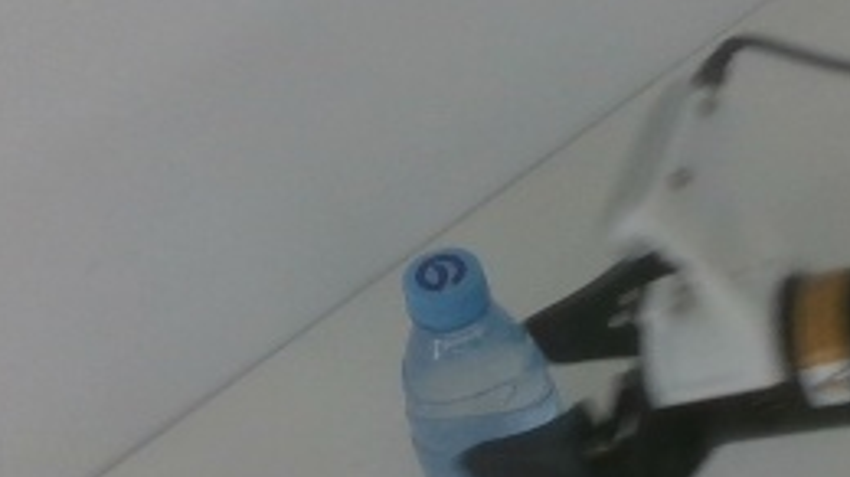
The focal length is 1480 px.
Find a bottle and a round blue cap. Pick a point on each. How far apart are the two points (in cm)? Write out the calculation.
Bottle: pixel (478, 390), depth: about 56.7 cm
Round blue cap: pixel (442, 282), depth: about 55.2 cm
Gap across the image: about 4.3 cm
Depth gap = 56.7 - 55.2 = 1.5 cm
Total distance = sqrt(gap across the image^2 + depth gap^2) = sqrt(4.3^2 + 1.5^2) = 4.6 cm
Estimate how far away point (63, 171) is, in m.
0.648
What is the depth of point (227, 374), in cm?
77.8
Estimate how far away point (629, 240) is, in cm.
49.0
